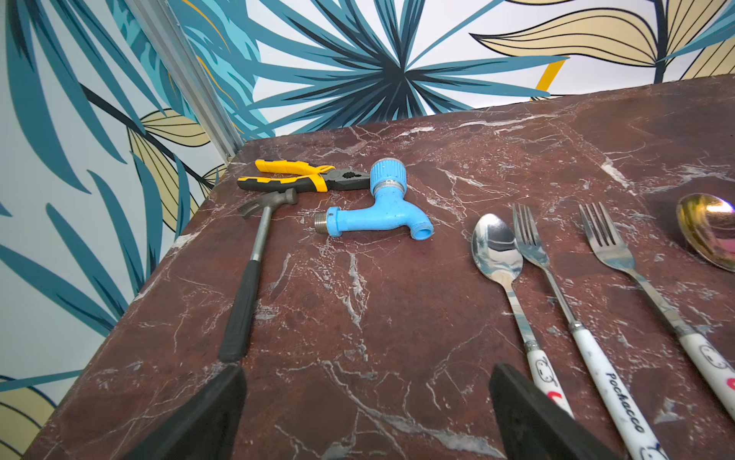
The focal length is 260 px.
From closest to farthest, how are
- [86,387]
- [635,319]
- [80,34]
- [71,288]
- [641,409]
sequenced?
[641,409]
[635,319]
[86,387]
[71,288]
[80,34]

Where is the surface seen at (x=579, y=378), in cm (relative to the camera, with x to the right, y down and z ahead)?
(12.4, 8.2, 15.1)

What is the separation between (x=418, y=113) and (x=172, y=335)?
0.41m

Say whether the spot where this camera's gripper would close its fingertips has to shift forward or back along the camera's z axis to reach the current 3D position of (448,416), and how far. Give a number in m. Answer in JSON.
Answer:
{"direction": "forward", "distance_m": 0.054}

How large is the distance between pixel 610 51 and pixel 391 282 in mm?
421

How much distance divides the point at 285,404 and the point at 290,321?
0.06m

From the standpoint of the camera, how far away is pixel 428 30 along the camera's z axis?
341 mm

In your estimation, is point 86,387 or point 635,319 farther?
point 86,387

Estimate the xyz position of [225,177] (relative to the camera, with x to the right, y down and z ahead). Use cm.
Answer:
(-20.4, -6.9, 37.1)

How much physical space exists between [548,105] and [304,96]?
13.79 inches

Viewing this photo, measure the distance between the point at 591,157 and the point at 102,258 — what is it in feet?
1.75

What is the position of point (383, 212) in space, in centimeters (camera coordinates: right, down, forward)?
(1.5, -1.4, 23.5)

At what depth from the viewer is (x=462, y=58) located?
35.9cm

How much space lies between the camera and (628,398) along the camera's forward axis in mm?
135

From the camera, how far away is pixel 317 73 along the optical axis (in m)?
0.39

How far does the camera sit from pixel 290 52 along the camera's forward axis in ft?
1.22

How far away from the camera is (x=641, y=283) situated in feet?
0.57

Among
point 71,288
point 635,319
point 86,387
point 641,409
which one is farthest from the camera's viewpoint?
point 71,288

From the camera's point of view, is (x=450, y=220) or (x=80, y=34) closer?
(x=450, y=220)

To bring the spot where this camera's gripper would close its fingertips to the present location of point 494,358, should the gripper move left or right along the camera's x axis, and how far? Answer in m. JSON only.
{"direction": "right", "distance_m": 0.081}

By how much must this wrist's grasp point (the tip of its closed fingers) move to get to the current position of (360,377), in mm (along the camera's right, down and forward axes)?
(-4, 42, 76)

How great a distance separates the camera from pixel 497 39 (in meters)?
0.34

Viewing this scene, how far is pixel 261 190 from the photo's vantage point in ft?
1.06

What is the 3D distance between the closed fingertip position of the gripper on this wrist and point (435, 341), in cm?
9.7

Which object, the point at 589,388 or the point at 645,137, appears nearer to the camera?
the point at 589,388

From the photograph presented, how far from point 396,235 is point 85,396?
0.893ft

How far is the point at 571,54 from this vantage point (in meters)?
0.35
